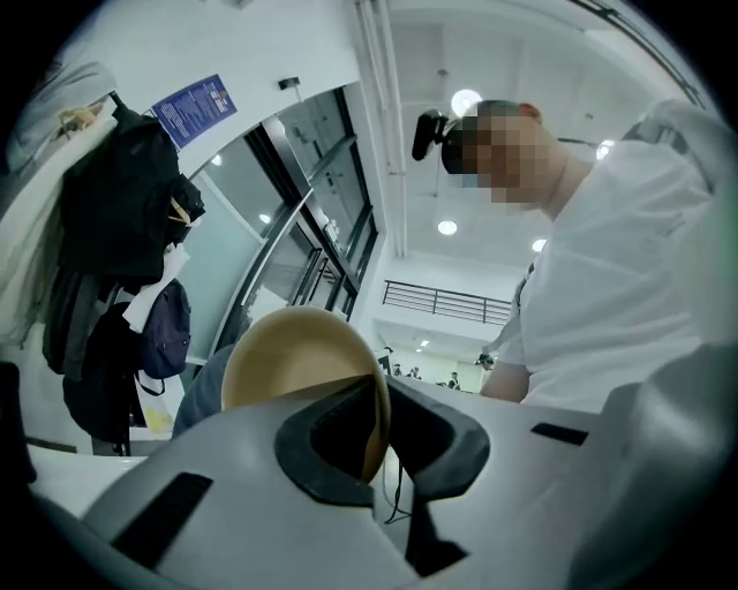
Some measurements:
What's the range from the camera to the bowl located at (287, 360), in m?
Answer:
0.124 metres
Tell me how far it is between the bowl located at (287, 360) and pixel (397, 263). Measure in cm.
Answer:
544.9 centimetres
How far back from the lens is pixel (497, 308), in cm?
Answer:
424.7 centimetres
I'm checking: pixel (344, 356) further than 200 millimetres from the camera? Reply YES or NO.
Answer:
NO
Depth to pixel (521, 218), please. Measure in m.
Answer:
3.298 metres
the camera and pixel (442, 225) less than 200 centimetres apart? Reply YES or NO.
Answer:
NO
